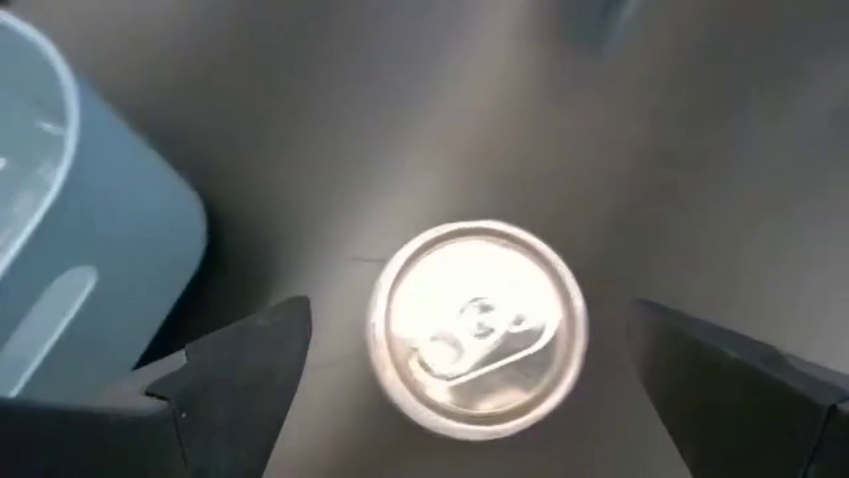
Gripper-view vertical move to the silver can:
Down.
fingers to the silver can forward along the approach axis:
0.098 meters.
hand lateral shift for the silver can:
Right: 0.016 meters.
